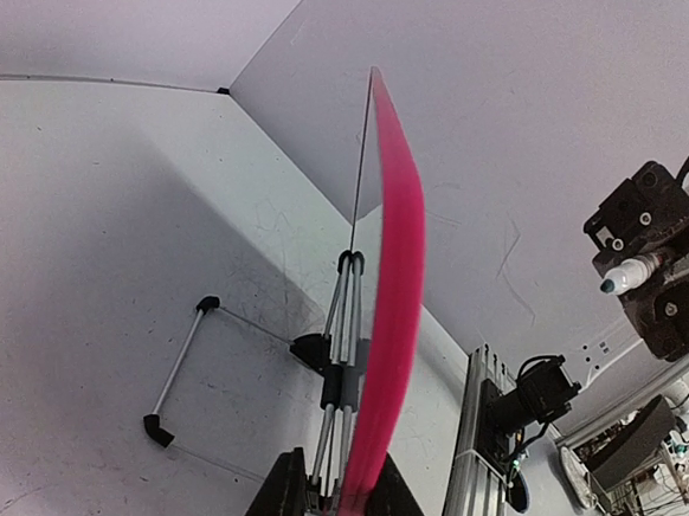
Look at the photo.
<question>how do i move the hand so it points straight at the pink strip, left/right and up/down
Tell me briefly.</question>
<answer>Correction is 0.01m to the right and 0.06m up.</answer>
